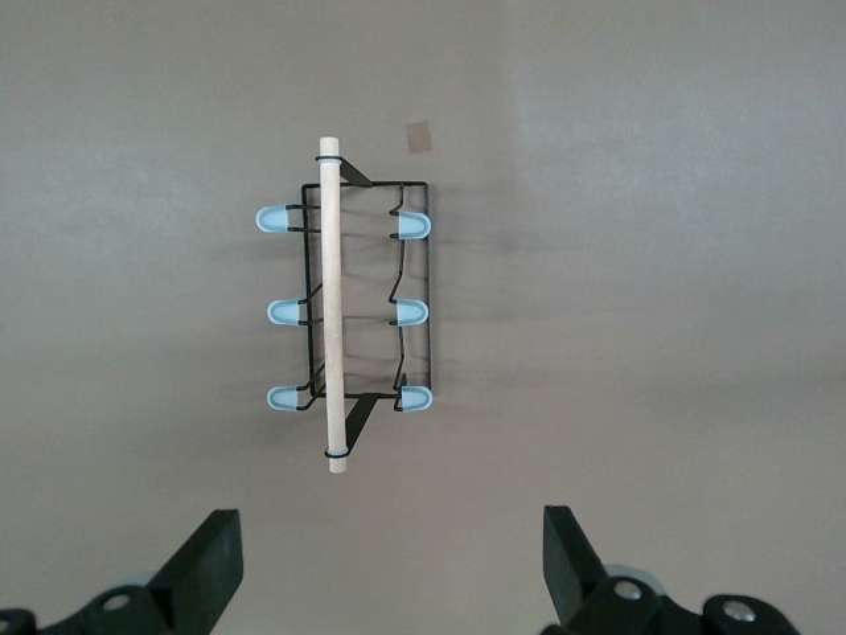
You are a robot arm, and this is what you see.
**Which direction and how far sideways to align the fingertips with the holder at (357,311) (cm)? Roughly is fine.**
7 centimeters to the left

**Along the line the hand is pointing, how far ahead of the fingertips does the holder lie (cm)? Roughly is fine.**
40 centimeters

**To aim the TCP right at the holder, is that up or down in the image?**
up

